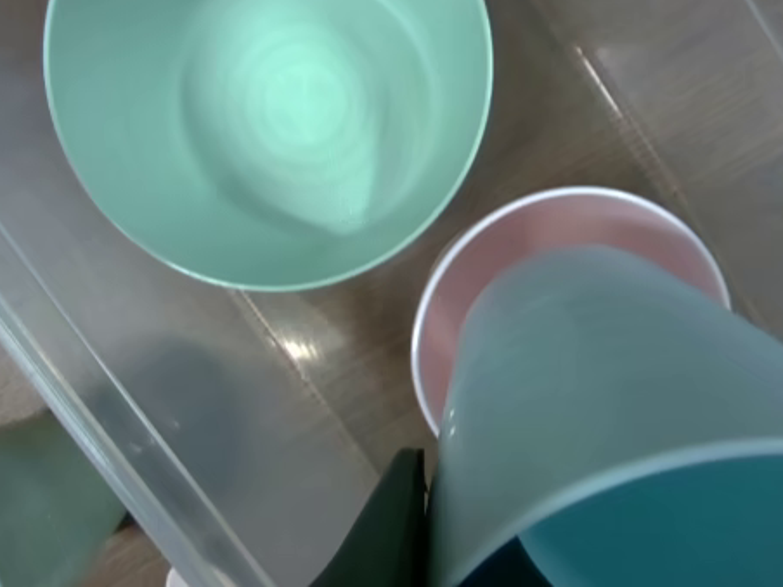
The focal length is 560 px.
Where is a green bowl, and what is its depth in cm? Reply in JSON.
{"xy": [271, 90], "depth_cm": 19.8}
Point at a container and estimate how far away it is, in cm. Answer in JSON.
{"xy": [693, 92], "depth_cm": 21.1}
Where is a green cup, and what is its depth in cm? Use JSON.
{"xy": [6, 511], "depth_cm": 15.7}
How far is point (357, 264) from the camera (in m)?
0.16
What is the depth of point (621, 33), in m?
0.21
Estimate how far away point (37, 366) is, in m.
0.12
